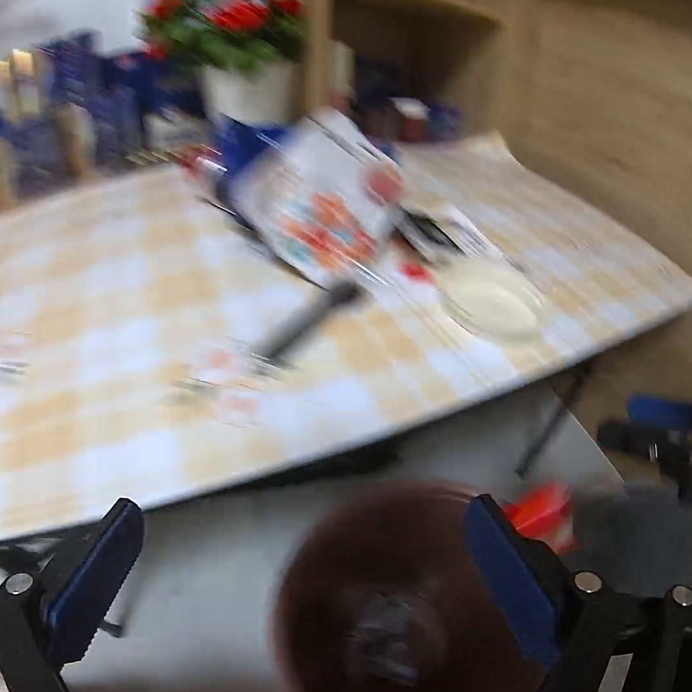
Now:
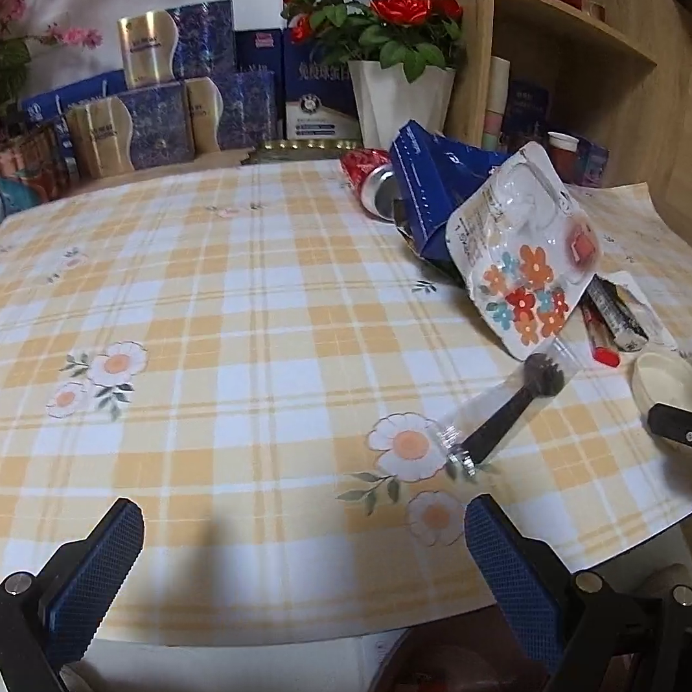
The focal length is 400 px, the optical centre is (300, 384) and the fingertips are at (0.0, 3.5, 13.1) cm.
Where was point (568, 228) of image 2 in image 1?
[364, 173]
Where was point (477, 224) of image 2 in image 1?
[266, 183]
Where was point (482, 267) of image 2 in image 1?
[275, 218]
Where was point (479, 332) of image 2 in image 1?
[289, 273]
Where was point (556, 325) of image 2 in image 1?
[359, 255]
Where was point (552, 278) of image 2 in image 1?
[349, 216]
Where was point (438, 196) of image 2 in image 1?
[238, 169]
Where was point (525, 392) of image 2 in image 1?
[325, 309]
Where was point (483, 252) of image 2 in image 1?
[274, 205]
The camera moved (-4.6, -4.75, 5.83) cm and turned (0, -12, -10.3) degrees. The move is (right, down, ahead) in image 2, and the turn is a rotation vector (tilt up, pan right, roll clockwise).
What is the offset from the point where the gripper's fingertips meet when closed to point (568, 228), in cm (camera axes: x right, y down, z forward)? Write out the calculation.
Same point in image 1: (364, 173)
Lens distortion: too large to triangulate
Depth by eye: about 23.0 cm
Right of the camera: about 19.8 cm
Down from the camera: about -11.6 cm
From the fingertips = (right, down, depth) - fingertips = (19.8, -11.6, 23.0) - (0.0, 3.5, 13.1) = (19.8, -15.1, 9.9) cm
Between the fingers? no
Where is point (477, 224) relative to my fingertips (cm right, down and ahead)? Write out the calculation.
Same point in image 1: (266, 183)
Lens distortion: too large to triangulate
Depth by eye: about 20.9 cm
Right of the camera: about 10.6 cm
Down from the camera: about -9.6 cm
From the fingertips = (right, down, depth) - fingertips = (10.6, -9.6, 20.9) - (0.0, 3.5, 13.1) = (10.6, -13.1, 7.8) cm
Between the fingers? no
